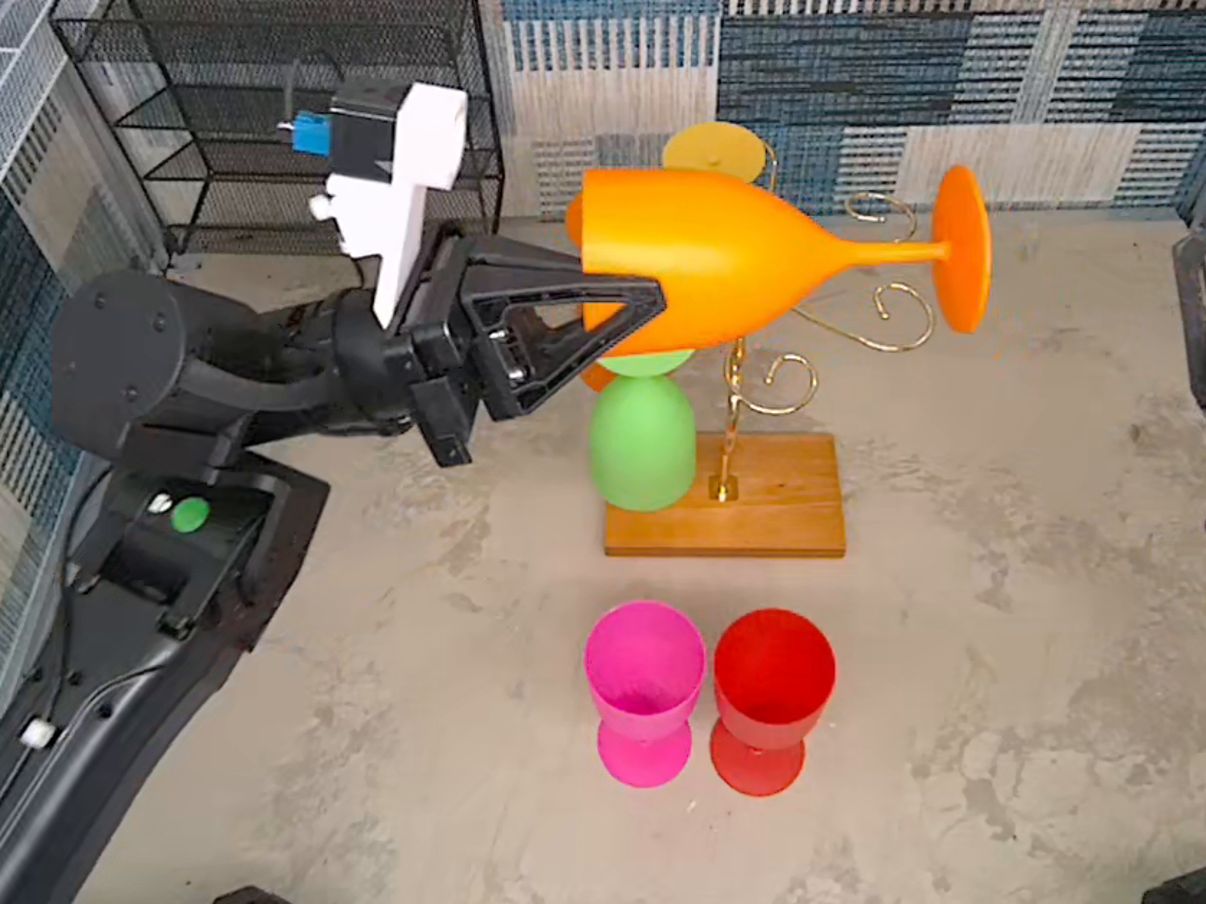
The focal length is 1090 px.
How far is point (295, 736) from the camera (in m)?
0.88
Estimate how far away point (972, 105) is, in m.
1.17
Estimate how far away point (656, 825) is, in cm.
83.4
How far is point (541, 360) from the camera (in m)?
0.47
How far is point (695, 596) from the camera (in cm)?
95.9
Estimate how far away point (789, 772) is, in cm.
86.0
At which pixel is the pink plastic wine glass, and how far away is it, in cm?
(645, 661), 81.6 cm
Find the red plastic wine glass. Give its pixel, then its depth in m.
(774, 668), 0.780 m
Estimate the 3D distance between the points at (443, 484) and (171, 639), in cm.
59.4
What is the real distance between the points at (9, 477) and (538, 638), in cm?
50.2
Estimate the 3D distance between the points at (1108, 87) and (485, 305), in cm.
94.4
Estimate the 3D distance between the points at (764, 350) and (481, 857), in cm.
54.6
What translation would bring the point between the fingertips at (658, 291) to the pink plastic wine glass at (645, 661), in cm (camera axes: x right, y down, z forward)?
-0.4, 26.3, 36.6
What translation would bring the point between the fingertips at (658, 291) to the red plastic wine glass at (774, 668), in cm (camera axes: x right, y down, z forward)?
8.9, 25.7, 32.9
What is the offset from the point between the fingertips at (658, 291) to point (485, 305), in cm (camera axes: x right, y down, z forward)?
-6.9, 0.6, -1.9
